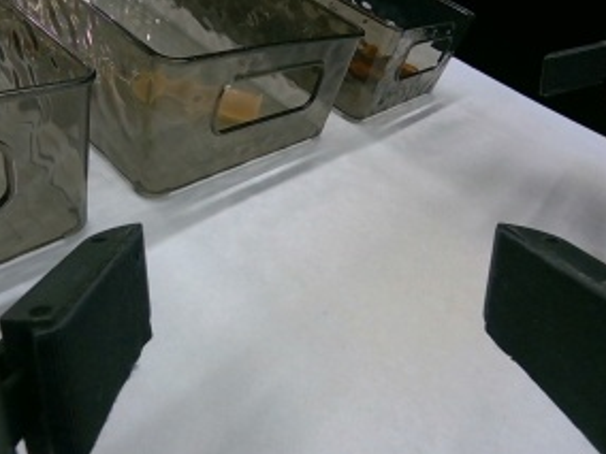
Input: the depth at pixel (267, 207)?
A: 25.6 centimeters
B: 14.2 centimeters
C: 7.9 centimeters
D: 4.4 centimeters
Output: A
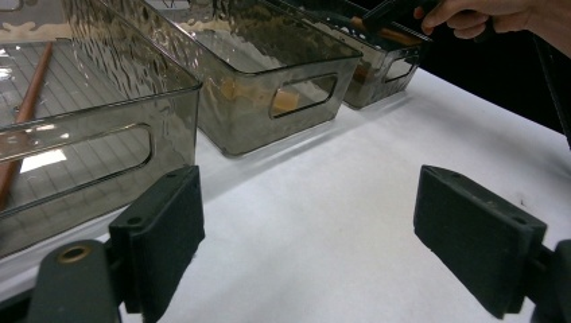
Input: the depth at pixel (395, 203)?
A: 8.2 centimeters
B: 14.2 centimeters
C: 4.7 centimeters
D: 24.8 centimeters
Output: D
